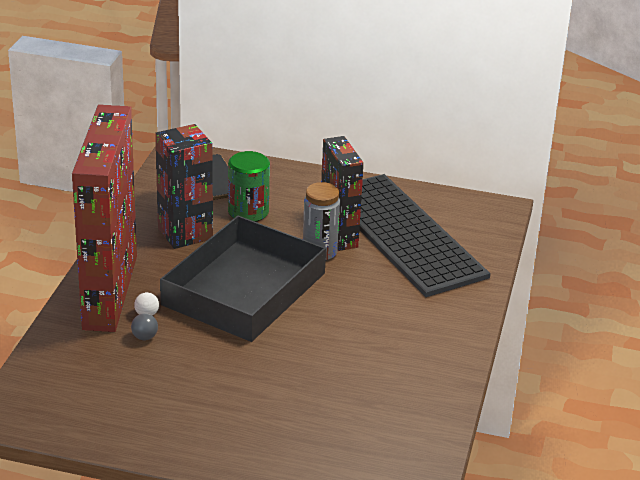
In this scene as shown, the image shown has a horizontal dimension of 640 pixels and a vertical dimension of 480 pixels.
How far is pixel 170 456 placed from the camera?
7.047 feet

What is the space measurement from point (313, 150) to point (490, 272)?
58.9 cm

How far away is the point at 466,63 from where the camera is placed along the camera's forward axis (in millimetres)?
2816

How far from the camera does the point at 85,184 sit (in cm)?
223.0

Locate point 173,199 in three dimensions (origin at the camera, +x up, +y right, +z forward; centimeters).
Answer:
(6.9, -24.9, 252.8)

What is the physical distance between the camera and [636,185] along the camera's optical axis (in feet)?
13.758

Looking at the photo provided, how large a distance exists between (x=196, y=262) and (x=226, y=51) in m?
0.594

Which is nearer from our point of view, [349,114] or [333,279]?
[333,279]

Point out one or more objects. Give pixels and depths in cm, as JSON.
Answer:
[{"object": "ball", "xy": [144, 326], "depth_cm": 234.3}]

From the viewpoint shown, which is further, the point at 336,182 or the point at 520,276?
the point at 520,276

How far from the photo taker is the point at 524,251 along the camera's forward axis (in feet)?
9.878

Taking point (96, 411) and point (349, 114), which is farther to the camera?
point (349, 114)

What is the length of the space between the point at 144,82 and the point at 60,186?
661mm

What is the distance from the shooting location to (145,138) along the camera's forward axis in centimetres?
430.7

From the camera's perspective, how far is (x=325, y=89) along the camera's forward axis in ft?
9.589

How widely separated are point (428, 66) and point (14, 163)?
5.592ft

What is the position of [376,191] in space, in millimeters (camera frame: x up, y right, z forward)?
(89, 104, 2735)

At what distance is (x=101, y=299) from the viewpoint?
2.349 meters
